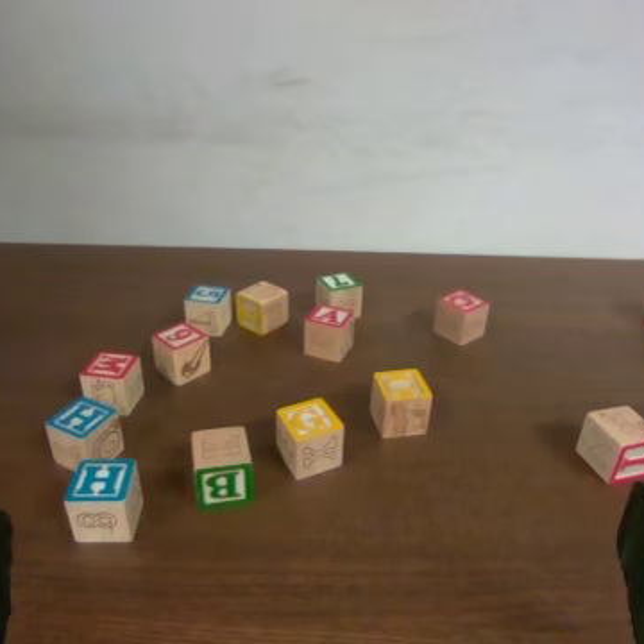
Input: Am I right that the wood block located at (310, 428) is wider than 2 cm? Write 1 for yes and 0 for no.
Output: 1
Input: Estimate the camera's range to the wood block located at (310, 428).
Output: Roughly 13.0 in.
